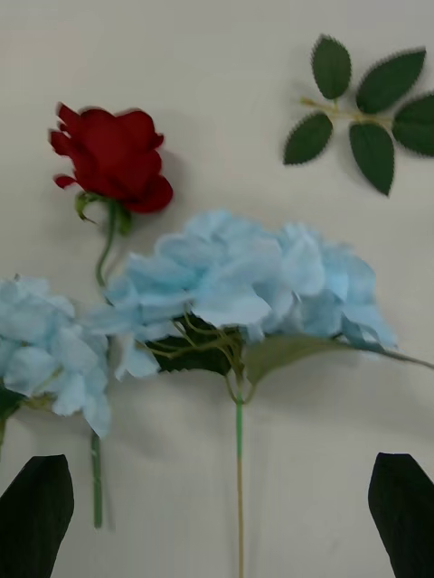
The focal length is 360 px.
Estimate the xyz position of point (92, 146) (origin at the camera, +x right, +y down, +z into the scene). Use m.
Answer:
(-0.082, -0.099, 0.242)

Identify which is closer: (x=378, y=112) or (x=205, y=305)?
(x=205, y=305)

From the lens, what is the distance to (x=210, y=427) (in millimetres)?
258

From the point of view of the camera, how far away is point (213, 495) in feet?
0.819

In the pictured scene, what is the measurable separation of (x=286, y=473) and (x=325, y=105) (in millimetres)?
277

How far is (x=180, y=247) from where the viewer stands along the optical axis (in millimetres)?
195

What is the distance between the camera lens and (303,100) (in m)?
0.281

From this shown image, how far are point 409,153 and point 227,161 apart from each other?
0.136 metres

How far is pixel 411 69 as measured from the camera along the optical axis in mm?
255

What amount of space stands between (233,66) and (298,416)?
28.8cm

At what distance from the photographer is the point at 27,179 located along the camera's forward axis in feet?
1.066

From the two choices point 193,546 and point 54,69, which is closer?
point 193,546

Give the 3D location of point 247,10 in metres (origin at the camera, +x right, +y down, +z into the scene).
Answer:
(0.031, -0.245, 0.307)

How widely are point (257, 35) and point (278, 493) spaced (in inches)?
14.29

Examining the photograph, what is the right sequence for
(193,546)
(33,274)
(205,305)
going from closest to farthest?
(205,305) → (193,546) → (33,274)

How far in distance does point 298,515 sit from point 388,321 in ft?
0.475

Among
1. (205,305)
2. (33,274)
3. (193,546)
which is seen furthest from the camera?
(33,274)

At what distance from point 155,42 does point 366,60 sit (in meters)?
0.184

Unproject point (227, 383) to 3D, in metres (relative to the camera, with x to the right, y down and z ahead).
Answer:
(0.011, 0.068, 0.257)

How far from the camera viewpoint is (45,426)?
0.927ft

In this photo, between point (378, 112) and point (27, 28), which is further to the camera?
point (27, 28)

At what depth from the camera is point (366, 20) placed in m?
0.284

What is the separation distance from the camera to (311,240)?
0.197 metres
